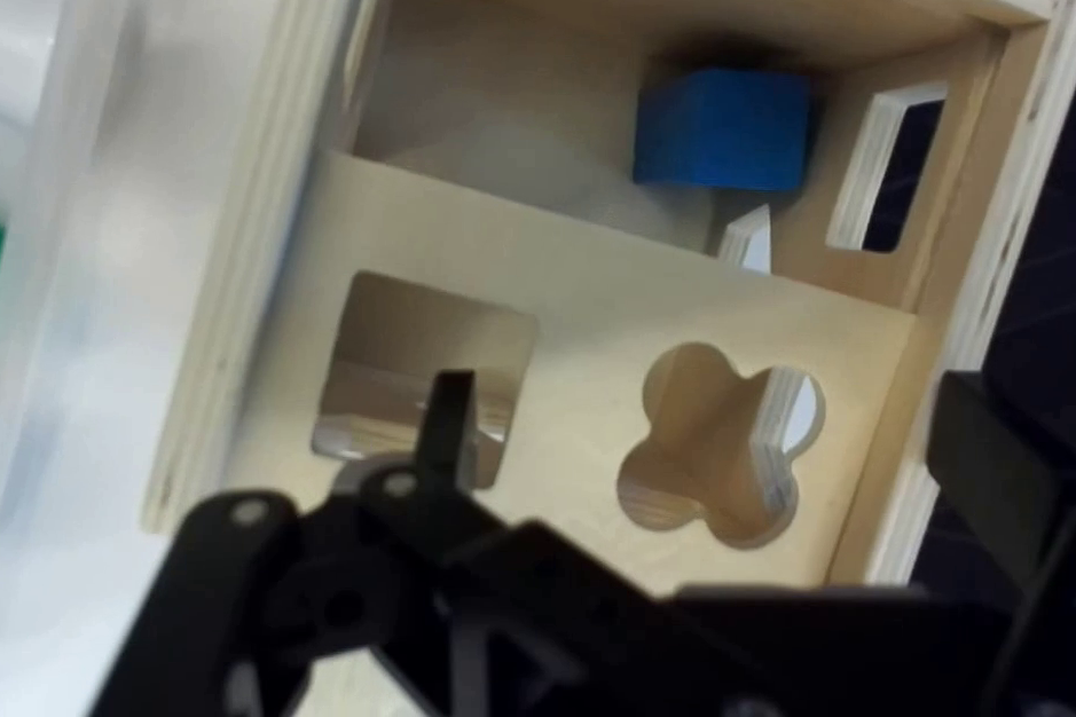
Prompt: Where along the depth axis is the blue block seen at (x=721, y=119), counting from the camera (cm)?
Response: 22.4 cm or so.

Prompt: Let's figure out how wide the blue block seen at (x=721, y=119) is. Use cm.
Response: Just about 3.0 cm.

